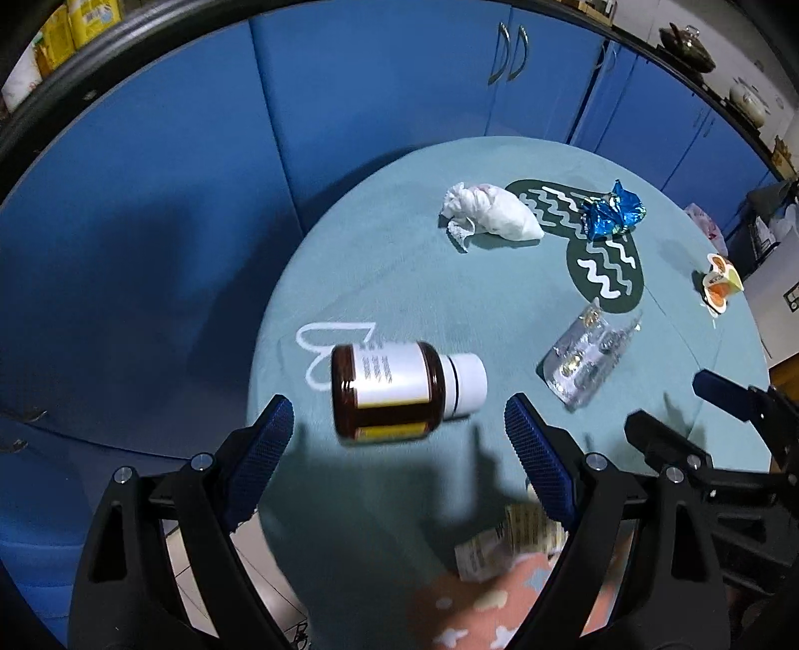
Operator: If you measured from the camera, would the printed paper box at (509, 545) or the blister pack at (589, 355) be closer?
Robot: printed paper box
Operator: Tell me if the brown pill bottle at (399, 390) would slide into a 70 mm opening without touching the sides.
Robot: Yes
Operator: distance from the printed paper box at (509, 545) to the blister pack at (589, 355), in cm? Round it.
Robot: 12
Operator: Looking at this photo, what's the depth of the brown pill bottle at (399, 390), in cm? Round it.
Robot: 12
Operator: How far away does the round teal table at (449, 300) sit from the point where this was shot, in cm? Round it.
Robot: 19
